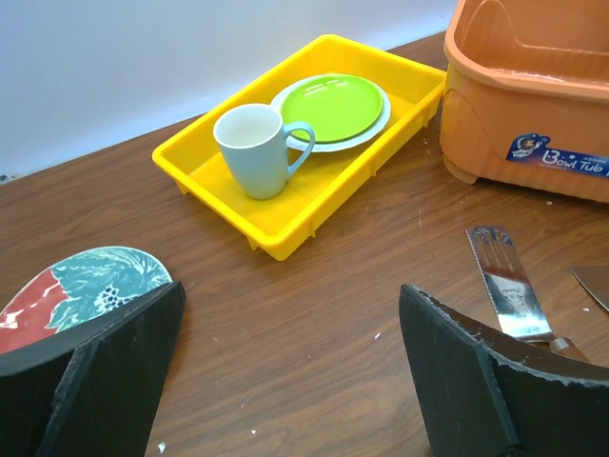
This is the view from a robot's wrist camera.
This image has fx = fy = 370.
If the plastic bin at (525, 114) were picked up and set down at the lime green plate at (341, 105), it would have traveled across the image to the left.
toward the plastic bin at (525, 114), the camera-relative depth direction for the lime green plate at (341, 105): closer
